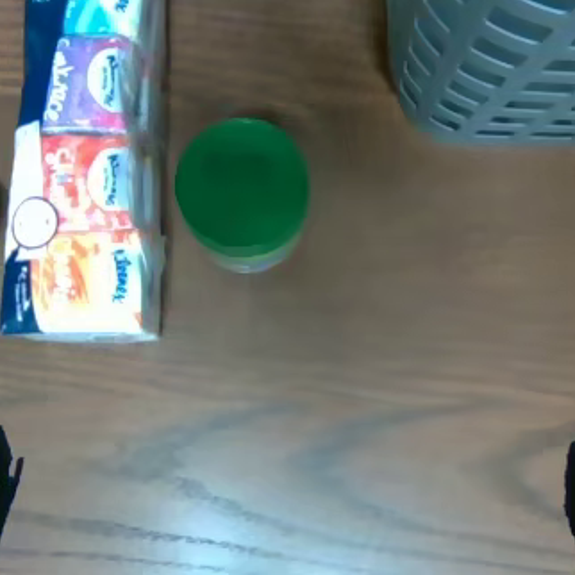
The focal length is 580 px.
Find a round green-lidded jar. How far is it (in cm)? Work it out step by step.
Position in the image: (243, 175)
Endpoints: (187, 224), (304, 165)
Size in pixels = √((304 − 187)² + (224 − 165)²) = 131 px
Physical size ≈ 6.3 cm
Depth = focal length × physical size / size in pixels = 580 × 6.3 / 131 = 27.9 cm
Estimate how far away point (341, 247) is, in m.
0.36
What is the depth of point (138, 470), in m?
0.34
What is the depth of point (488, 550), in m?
0.33
